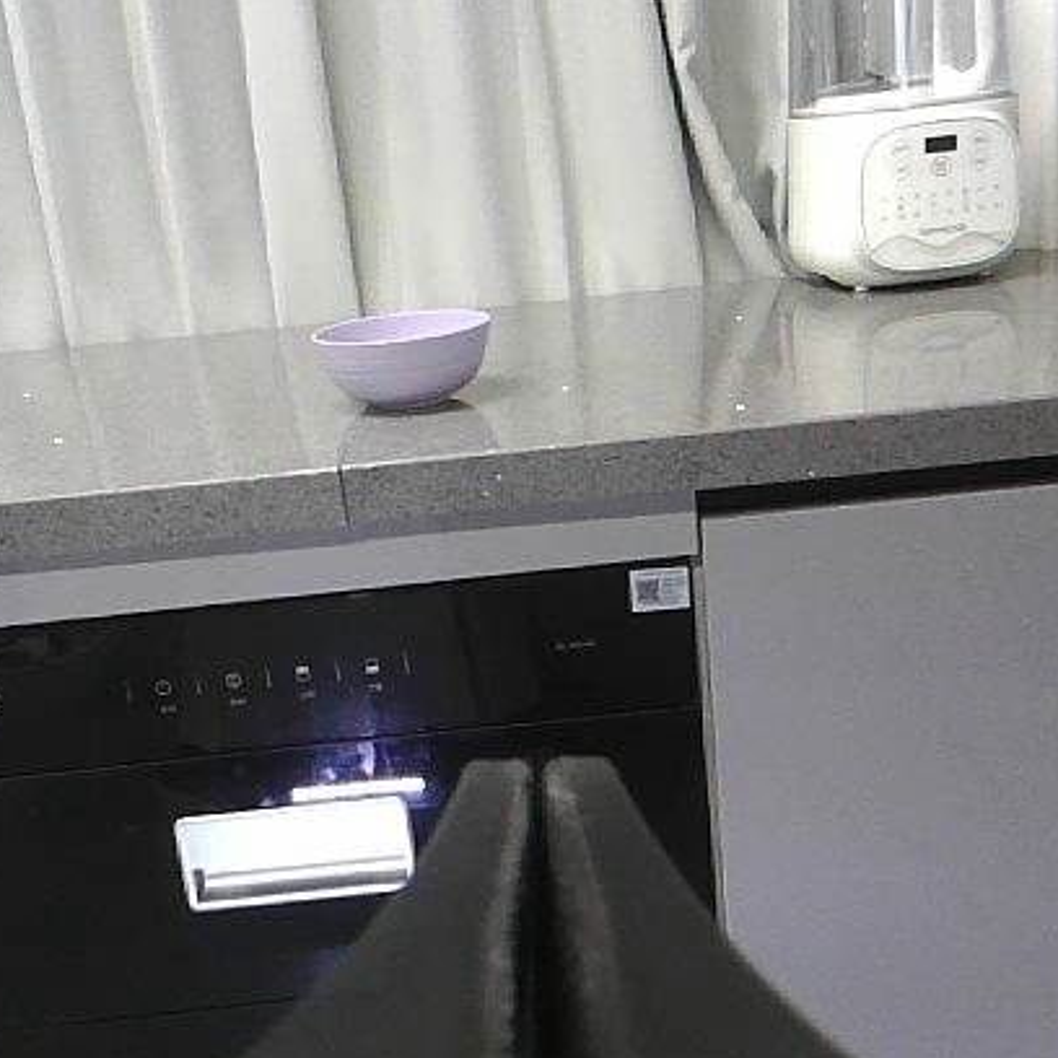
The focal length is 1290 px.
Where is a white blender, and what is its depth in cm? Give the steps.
Location: (901, 99)
Edges: (792, 119), (1015, 119)
Size in the image = 1015 − 792 = 223 px
Physical size ≈ 20.3 cm
Distance = focal length × physical size / size in the image = 1290 × 20.3 / 223 = 117.4 cm
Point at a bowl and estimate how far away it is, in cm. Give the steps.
Location: (413, 359)
Edges: (328, 369), (483, 351)
Size in the image = √((483 − 328)² + (369 − 351)²) = 156 px
Physical size ≈ 11.2 cm
Distance = focal length × physical size / size in the image = 1290 × 11.2 / 156 = 92.6 cm
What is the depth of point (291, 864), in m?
0.93
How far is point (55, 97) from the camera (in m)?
1.35
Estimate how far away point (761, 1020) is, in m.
0.08
